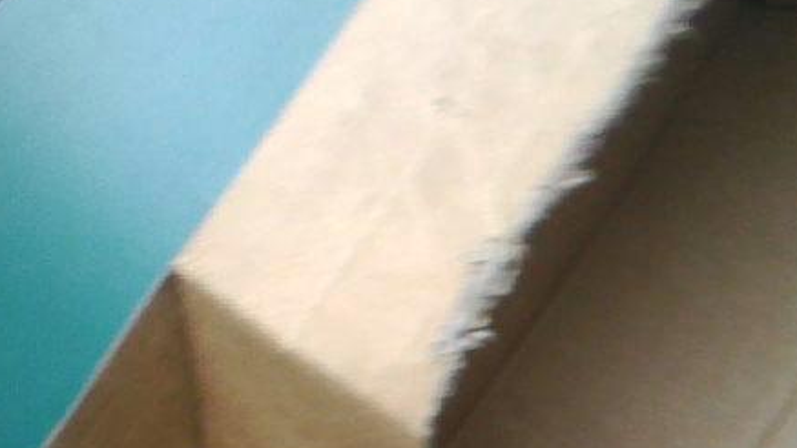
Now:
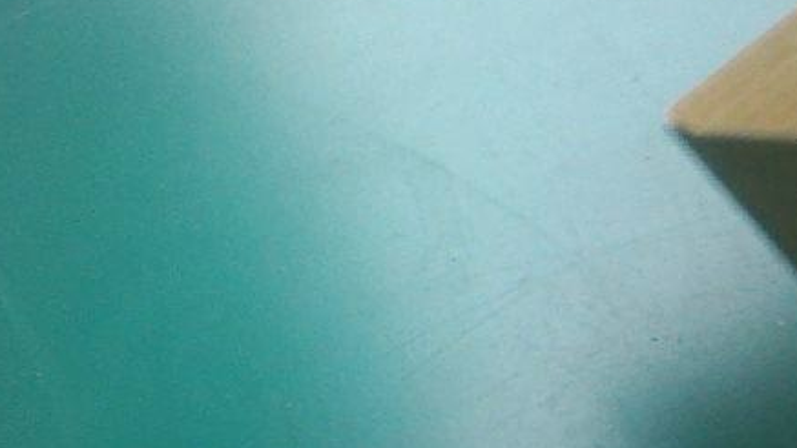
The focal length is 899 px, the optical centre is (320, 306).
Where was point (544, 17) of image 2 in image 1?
[139, 183]
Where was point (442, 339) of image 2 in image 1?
out of view
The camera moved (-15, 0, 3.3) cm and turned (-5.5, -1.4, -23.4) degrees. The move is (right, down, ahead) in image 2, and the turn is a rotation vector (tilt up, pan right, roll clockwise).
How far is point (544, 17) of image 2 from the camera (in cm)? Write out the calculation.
Same point in image 1: (139, 183)
Lens distortion: small
Corrected for the turn = (139, 183) rotated by (5.5, 1.4, 23.4) degrees = (240, 38)
Disparity in x = 240 − 544 = -304 px
Pixels from centre = 240 − 320 = -80 px
Depth = (focal length × move right − pixels from centre × move ahead) ÷ disparity = (899 × (-15) − (-80) × 3.3) ÷ (-304) = (-13485 − (-264)) ÷ (-304) = -13221 ÷ (-304) = 43.5 cm
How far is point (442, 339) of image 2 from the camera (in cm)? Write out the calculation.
Same point in image 1: out of view, so can't triangulate
Depth ≈ 39.0 cm
